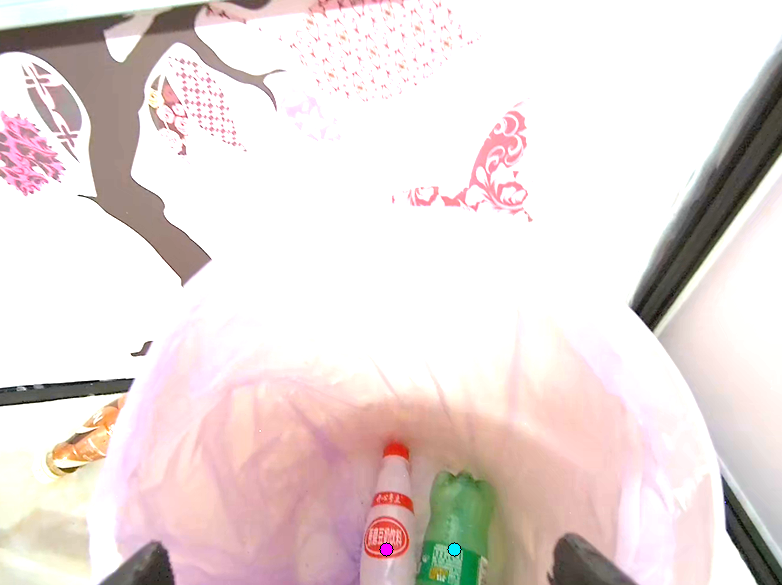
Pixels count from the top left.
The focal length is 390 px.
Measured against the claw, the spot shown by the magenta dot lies right.
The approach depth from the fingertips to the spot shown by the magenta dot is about 17.8 cm.
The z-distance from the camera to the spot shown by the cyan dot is 35.0 cm.
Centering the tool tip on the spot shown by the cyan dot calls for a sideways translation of 8.6 cm right.
